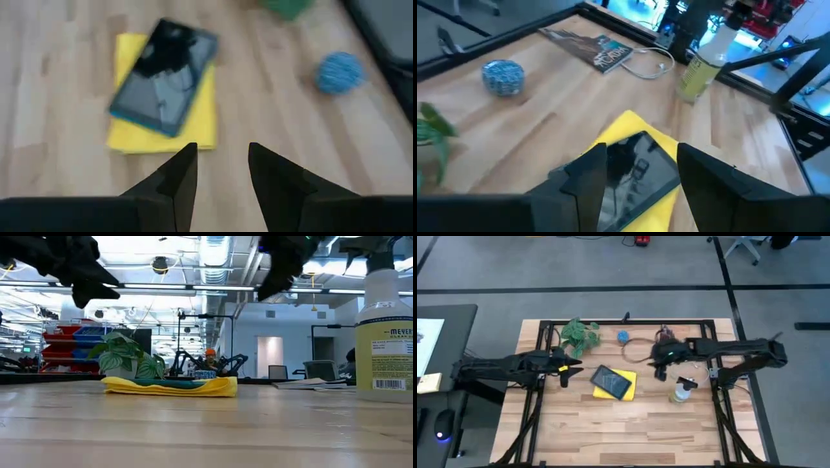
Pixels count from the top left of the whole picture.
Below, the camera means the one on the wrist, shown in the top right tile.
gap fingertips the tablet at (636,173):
210 millimeters
